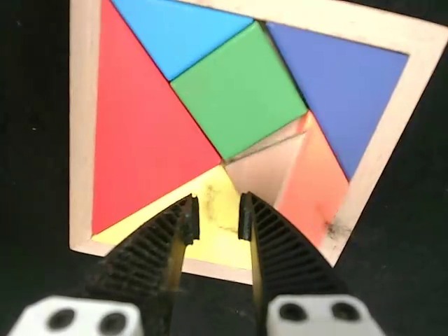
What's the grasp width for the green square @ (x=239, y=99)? 39 mm
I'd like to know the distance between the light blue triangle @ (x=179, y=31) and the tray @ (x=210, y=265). 109 mm
